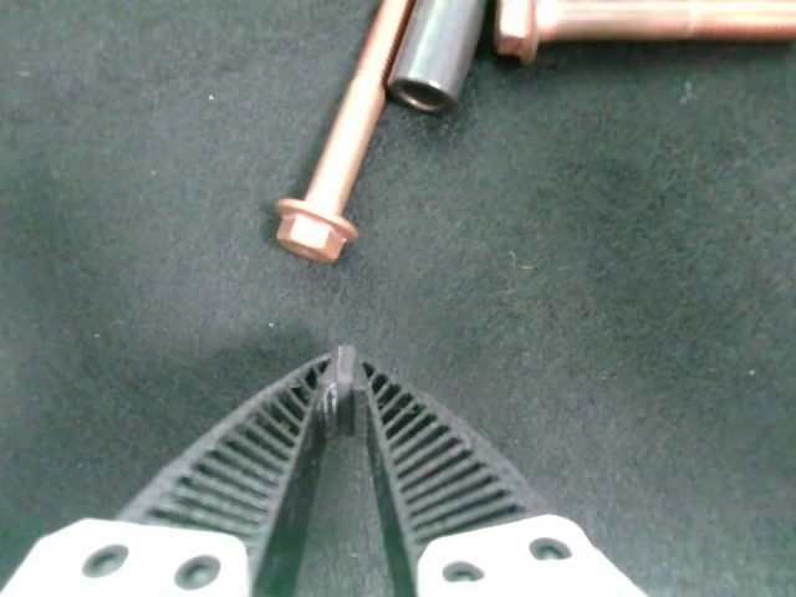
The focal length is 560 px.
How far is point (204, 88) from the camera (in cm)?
15.3
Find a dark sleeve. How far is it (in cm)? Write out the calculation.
Location: (434, 52)
Endpoints: (402, 37), (470, 61)
Size in pixels = sqrt((470 - 402)^2 + (61 - 37)^2) = 72 px
Actual size ≈ 1.7 cm
Distance from the camera = focal length * actual size / size in pixels = 560 * 1.7 / 72 = 13.2 cm
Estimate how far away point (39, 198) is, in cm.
15.5
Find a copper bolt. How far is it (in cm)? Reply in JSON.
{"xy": [345, 131], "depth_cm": 13.7}
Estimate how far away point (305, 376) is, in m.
0.120
